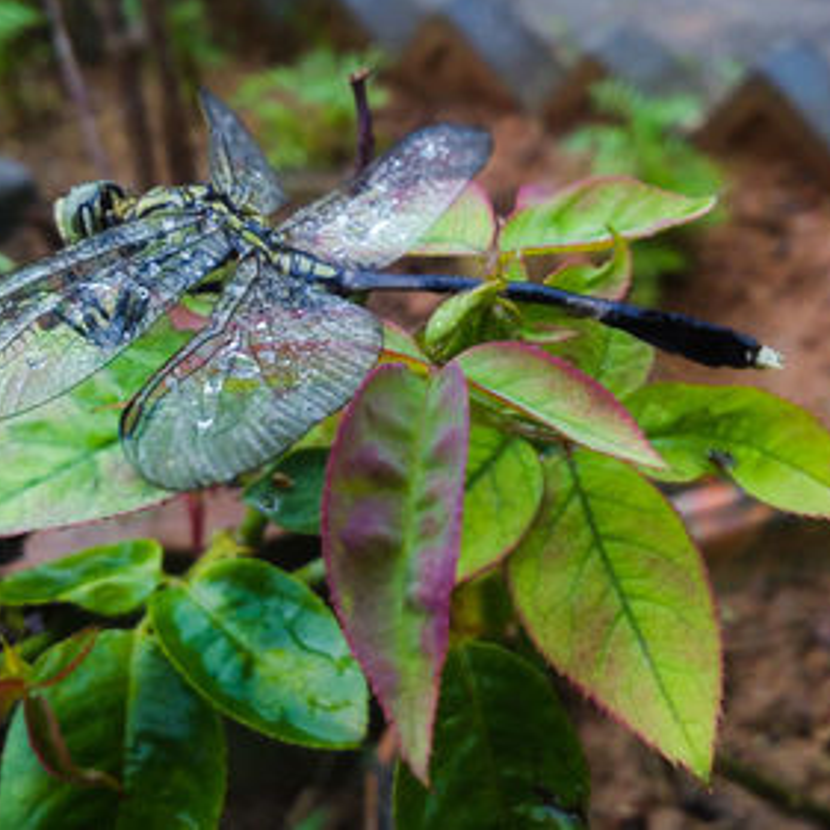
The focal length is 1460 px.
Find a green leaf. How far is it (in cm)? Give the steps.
Pixel: (400, 539)
Edges: (400, 367), (415, 772)
Apparent size = sqrt((415 - 400)**2 + (772 - 367)**2) = 405 px
True size ~ 3.8 cm
Depth = focal length * true size / apparent size = 1460 * 3.8 / 405 = 13.7 cm
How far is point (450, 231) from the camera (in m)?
0.177
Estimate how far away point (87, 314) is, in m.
0.168
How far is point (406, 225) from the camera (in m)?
0.181
